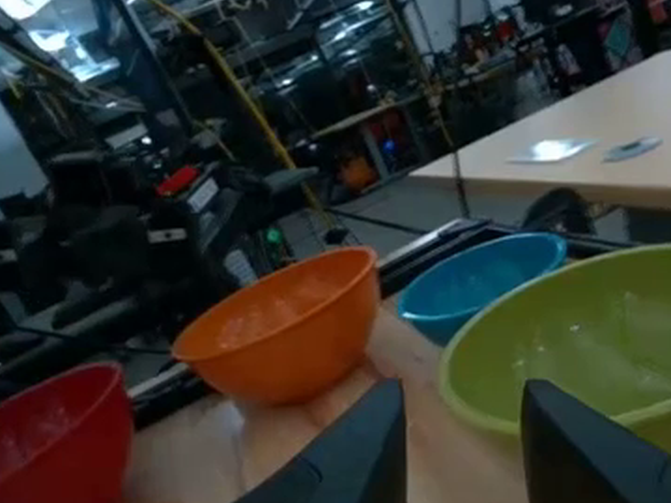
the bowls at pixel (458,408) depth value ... 0.309 meters
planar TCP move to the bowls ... Right by 0.019 meters, down by 0.106 meters
